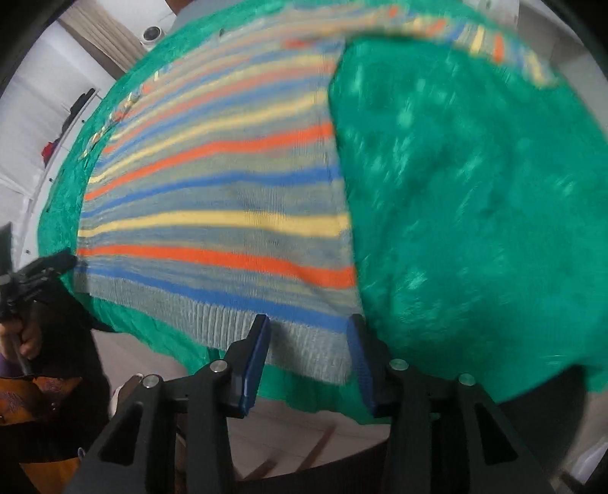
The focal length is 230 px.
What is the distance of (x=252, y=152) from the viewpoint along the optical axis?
0.434 feet

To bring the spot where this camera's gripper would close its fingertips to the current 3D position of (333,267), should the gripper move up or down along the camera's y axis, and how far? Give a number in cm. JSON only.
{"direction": "up", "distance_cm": 3.3}

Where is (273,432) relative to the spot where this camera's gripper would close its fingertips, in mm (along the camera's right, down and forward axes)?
(-137, 680, 652)

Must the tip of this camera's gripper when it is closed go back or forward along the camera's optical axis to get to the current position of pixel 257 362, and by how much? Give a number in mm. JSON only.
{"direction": "back", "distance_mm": 46}

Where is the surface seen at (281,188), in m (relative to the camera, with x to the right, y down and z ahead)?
(-0.013, -0.038, 0.121)

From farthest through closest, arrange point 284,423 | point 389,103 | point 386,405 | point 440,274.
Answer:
point 284,423, point 389,103, point 440,274, point 386,405

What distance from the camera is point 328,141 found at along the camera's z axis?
11.7cm

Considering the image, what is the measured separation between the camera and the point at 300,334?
0.11 meters

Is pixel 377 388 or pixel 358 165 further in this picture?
pixel 358 165

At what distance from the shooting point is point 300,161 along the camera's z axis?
121 millimetres

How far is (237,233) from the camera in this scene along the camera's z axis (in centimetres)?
12.5

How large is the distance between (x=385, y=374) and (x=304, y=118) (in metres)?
0.14

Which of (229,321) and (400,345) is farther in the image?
(229,321)

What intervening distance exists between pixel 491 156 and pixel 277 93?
14.8cm

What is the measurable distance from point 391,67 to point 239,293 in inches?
7.47

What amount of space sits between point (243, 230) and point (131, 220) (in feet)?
0.40

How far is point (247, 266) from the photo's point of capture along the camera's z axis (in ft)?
0.40

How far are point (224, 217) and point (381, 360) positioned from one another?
110 mm

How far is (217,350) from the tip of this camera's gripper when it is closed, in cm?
5.9

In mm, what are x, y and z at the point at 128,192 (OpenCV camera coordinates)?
(-171, -65, 170)

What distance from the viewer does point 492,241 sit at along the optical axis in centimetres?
8.5

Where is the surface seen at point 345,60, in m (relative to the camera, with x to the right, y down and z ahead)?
(0.031, -0.159, 0.135)

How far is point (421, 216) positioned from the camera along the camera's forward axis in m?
0.10

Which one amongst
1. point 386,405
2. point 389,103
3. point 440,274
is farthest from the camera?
point 389,103

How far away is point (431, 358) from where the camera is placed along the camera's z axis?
92 mm

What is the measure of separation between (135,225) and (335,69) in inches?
7.99

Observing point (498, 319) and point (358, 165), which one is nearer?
point (498, 319)
